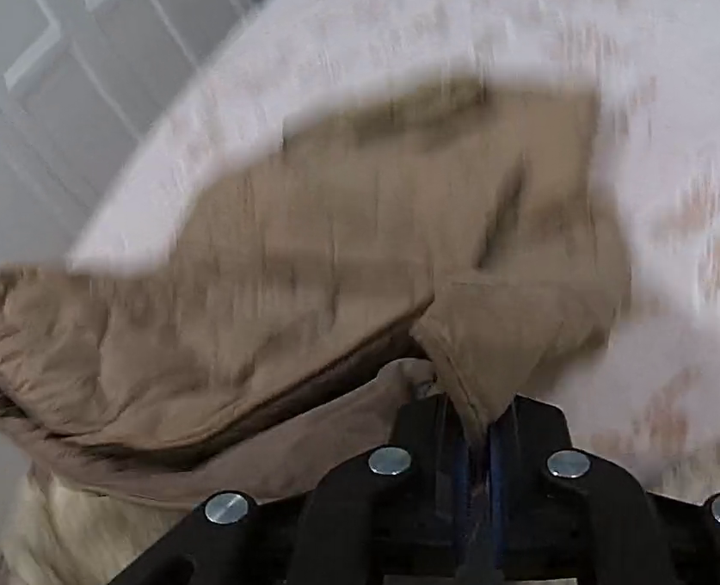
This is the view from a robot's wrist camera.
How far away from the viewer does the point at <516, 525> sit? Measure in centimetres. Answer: 6.9 cm
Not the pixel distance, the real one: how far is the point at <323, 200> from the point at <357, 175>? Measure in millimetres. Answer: 40 mm
